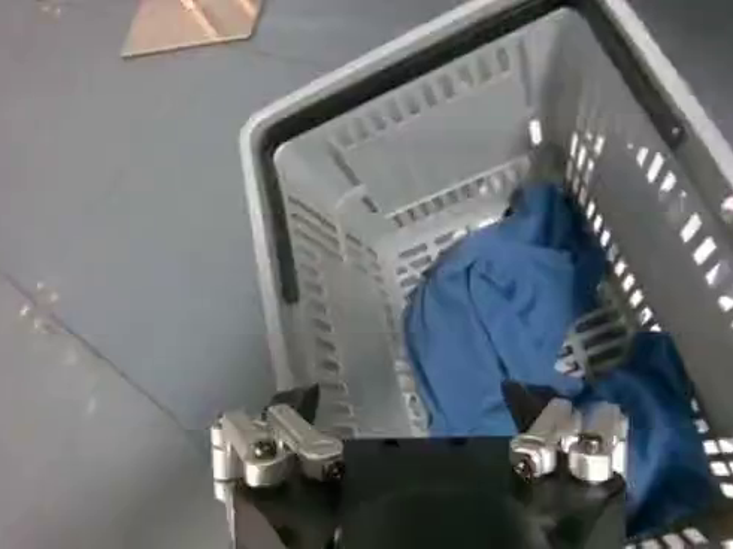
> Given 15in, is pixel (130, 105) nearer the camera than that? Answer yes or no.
No
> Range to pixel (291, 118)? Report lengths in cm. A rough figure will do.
~40cm
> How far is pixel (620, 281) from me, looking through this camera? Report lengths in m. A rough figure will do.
~0.43m
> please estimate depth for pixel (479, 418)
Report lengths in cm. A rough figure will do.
~44cm
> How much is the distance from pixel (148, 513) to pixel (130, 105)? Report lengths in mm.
~627mm
